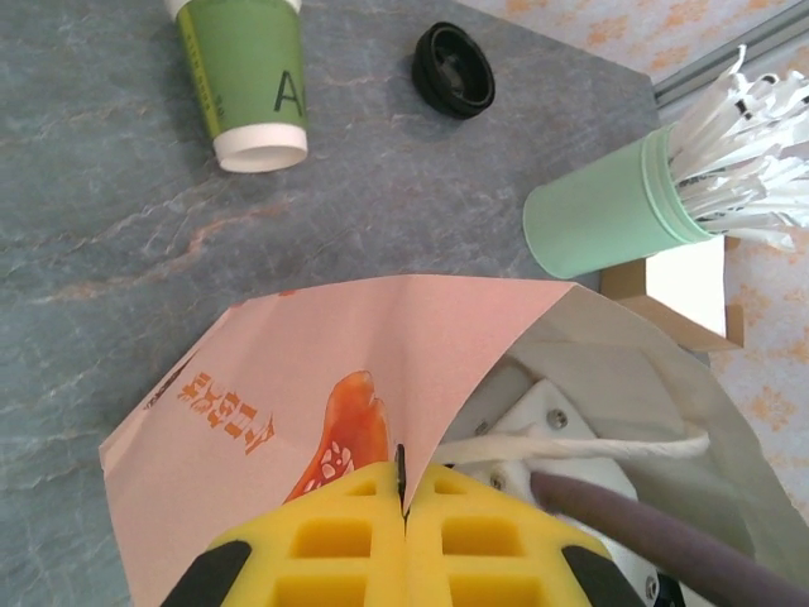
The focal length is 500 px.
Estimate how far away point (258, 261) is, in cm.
36.1
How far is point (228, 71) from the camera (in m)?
0.309
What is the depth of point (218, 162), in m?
0.358
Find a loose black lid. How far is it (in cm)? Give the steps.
Pixel: (453, 70)
Endpoints: (422, 36), (482, 112)
Size in the image = √((482 − 422)² + (112 − 36)²) = 97 px
Actual size ≈ 8.7 cm
Distance = focal length × actual size / size in the image = 500 × 8.7 / 97 = 44.8 cm
